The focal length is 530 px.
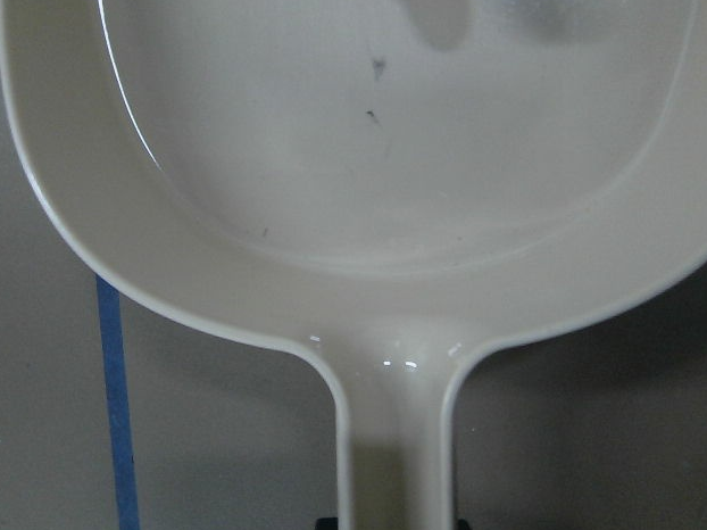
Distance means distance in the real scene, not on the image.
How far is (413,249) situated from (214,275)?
0.069 m

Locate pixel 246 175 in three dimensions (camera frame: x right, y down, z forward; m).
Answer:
(-0.040, -0.033, 0.196)

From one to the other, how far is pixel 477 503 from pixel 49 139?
0.199 metres

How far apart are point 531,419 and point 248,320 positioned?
0.114 m

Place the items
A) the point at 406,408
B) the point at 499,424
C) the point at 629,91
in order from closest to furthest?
the point at 406,408 → the point at 629,91 → the point at 499,424

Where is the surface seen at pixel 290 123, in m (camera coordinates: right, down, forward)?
(-0.023, -0.052, 0.194)

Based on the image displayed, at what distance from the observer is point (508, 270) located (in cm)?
17.3

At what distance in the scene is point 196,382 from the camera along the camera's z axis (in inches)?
8.70

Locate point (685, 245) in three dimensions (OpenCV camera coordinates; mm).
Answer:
(86, -5, 137)

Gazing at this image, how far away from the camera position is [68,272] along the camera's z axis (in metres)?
0.228

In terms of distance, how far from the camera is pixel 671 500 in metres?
0.189

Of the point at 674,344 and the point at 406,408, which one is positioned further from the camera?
the point at 674,344

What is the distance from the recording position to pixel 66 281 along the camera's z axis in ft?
0.751

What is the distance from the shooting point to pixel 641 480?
7.52 inches

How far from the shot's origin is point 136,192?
0.611 feet

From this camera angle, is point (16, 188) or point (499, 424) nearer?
point (499, 424)

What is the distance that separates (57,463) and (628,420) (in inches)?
9.42

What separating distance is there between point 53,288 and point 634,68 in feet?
0.797

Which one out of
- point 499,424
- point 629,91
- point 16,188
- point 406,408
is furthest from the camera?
point 16,188

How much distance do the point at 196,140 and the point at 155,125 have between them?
0.055 feet

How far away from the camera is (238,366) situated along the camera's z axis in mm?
217

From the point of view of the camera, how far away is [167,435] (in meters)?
0.225

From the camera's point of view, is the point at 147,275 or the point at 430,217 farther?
the point at 430,217
